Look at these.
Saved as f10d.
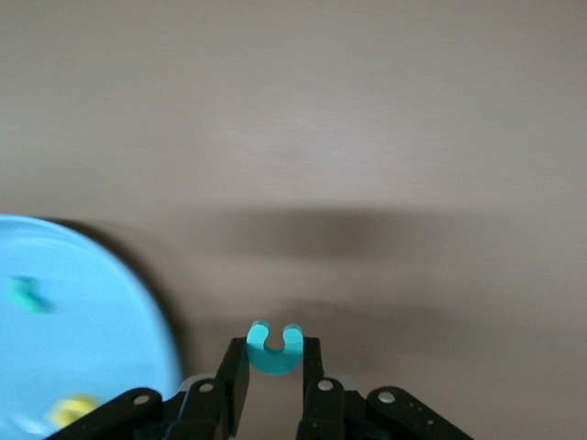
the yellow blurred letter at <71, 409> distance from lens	0.228 m
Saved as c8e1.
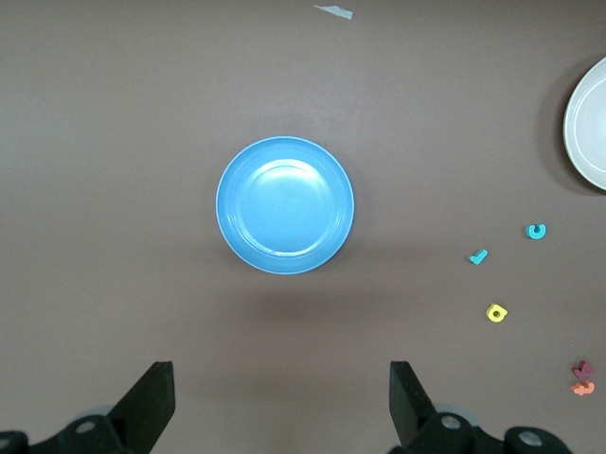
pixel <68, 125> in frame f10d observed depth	0.218 m
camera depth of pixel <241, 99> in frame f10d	0.207 m
